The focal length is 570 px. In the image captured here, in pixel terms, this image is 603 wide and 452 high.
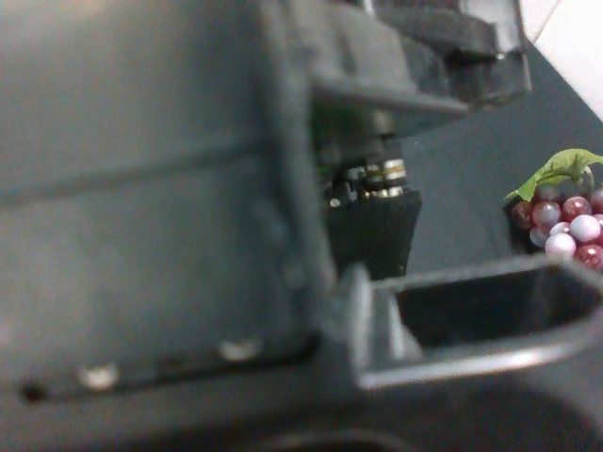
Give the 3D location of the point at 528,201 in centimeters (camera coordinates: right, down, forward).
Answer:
(15.3, -1.7, 39.4)

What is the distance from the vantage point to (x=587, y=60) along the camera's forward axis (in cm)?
46.8

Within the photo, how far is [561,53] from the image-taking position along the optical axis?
1.592 ft

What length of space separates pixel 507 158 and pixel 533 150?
25 mm

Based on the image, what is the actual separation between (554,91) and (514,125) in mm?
57

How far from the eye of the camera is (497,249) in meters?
0.400

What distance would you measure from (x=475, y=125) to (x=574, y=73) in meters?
0.106

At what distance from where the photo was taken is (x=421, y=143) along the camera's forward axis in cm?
43.5

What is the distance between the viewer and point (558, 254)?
36.0cm

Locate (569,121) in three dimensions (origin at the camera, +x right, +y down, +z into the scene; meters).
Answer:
(0.214, -0.085, 0.467)

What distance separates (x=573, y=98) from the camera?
18.91 inches

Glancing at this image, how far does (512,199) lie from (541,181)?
3.2cm

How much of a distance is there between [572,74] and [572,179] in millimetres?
138

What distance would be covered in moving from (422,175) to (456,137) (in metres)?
0.049

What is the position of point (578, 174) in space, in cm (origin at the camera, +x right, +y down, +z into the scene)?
(18.8, -3.6, 39.5)

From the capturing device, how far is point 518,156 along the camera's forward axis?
44.2cm

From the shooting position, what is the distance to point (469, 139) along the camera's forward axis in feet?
1.457

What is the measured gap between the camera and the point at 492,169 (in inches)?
17.07
